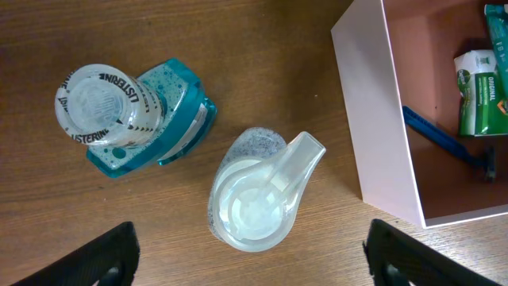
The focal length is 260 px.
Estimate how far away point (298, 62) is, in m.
0.278
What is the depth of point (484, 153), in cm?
27.4
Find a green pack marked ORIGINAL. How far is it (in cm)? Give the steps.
Pixel: (484, 117)
Endpoints: (478, 50), (484, 135)
Size in pixels = sqrt((484 - 478)**2 + (135 - 50)**2) = 85 px
True size ~ 8.5 cm
Distance from the camera = focal length * true size / size in pixels = 260 * 8.5 / 85 = 26.0 cm
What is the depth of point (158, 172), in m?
0.269
